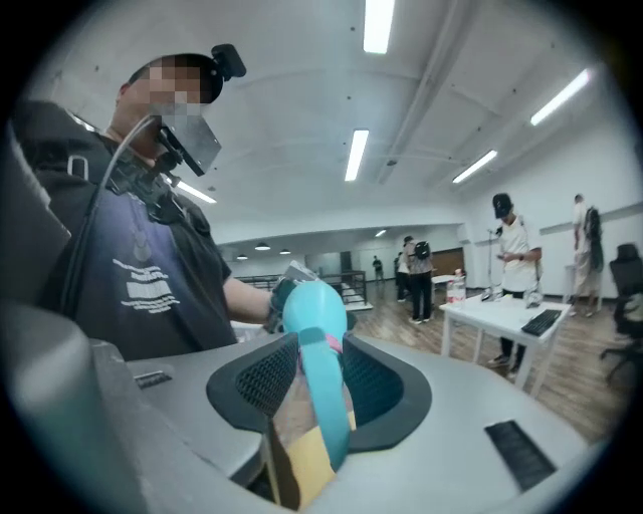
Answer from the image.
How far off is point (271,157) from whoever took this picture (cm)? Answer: Somewhere near 328.3 cm.
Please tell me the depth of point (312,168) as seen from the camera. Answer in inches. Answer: Point (312,168) sits about 148.1 in away.
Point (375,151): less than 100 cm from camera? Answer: Nope.
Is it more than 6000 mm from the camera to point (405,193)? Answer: Nope.
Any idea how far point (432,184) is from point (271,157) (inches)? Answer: Straight line: 193.2 in.
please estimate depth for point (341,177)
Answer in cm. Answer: Estimated at 422.3 cm.
